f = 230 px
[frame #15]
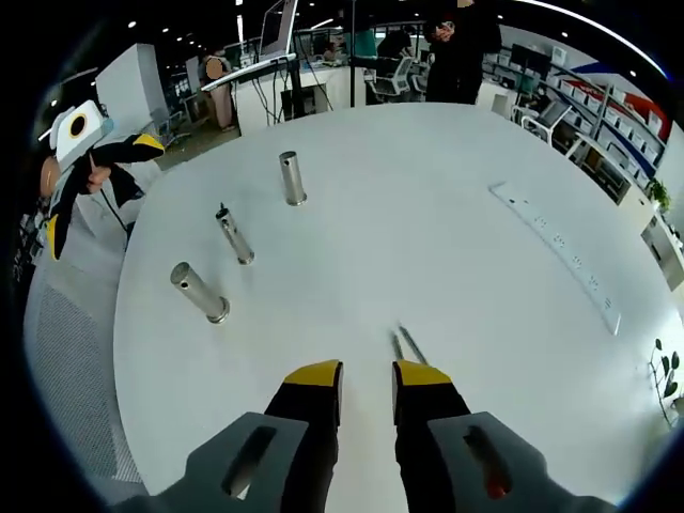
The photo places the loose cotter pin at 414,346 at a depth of 16.2cm.
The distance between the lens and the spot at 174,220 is 26.1cm.
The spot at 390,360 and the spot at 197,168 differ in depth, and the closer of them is the spot at 390,360.
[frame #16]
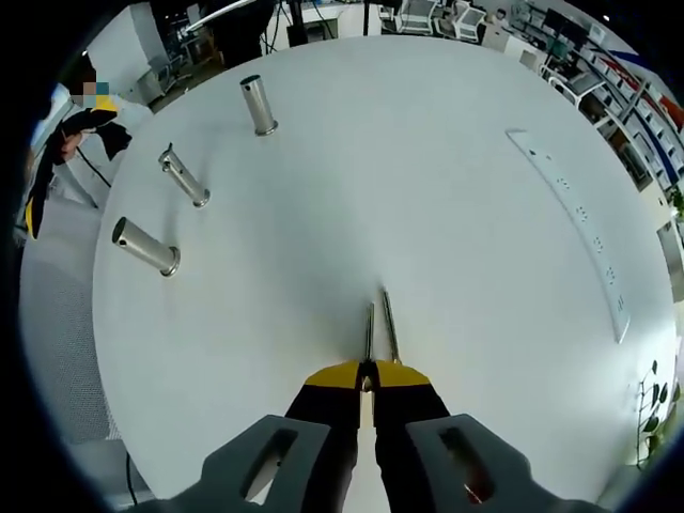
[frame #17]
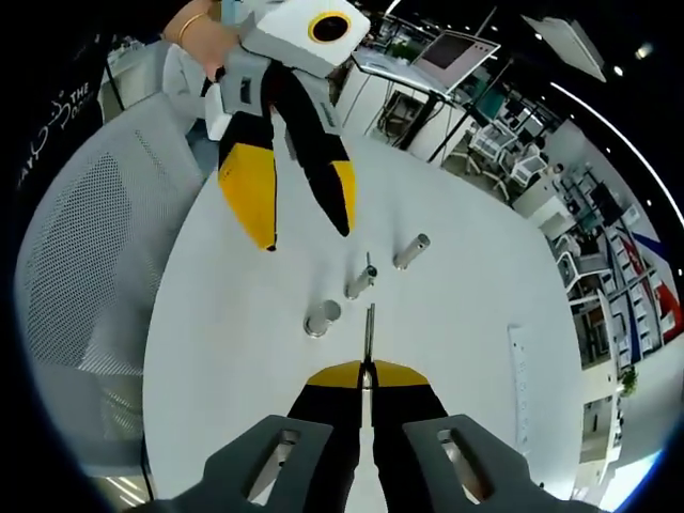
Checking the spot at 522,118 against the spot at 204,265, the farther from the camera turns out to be the spot at 522,118.
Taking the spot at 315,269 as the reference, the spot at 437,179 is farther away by 24.9cm.
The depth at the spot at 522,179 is 246.7cm.
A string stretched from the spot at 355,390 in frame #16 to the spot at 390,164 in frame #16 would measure 16.7cm.
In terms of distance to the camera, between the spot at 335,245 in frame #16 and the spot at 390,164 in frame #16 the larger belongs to the spot at 390,164 in frame #16.
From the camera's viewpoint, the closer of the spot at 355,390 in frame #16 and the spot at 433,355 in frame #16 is the spot at 355,390 in frame #16.
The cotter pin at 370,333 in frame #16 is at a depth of 13.1cm.
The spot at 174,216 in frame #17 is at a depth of 23.8cm.
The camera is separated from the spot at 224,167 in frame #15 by 34.1cm.
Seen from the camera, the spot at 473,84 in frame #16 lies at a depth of 24.9cm.
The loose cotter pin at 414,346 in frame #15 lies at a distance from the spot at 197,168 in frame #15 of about 50.2cm.
